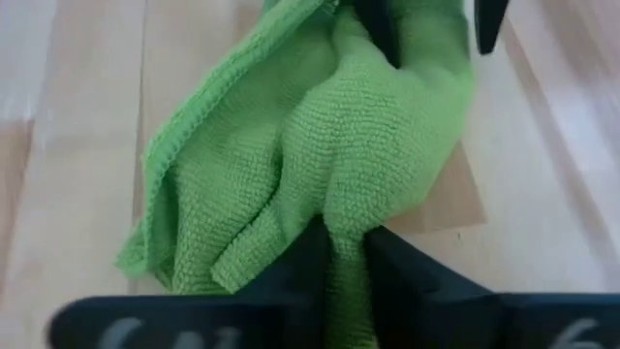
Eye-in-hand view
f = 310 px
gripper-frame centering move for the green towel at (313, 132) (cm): 1.0 left, 3.4 up
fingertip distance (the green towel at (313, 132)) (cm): 3.6
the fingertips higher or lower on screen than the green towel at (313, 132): lower
